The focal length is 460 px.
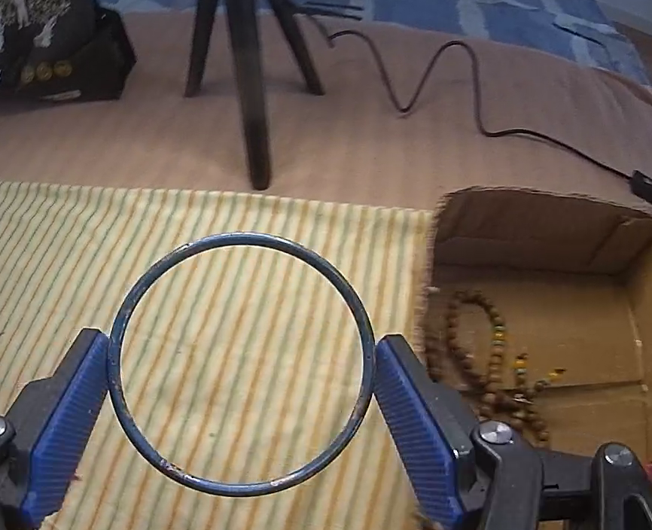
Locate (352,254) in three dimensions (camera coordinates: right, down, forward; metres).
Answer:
(0.016, -0.006, 0.284)

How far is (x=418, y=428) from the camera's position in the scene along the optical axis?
9.1cm

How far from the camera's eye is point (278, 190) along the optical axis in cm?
32.0

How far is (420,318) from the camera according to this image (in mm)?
194

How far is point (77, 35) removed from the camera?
305mm

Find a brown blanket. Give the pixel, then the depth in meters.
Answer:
[385, 159], 0.338 meters

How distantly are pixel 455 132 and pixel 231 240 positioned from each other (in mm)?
284

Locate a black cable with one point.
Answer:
[477, 93]

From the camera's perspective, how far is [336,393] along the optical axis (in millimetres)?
237

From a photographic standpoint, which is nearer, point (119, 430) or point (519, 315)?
point (119, 430)

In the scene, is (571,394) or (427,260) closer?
(427,260)

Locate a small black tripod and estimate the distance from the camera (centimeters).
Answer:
[257,83], 28.3 centimeters

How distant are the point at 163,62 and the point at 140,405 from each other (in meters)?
0.332

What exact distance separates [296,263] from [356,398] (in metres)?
0.090

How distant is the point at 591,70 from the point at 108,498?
22.95 inches

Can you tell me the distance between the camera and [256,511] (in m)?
0.201

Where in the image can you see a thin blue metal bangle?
(242, 239)

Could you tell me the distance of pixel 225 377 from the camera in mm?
238

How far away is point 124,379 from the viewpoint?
0.232 metres

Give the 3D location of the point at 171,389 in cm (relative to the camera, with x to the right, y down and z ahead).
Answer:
(-8.0, 6.8, 23.2)

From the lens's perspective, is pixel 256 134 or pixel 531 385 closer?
pixel 531 385
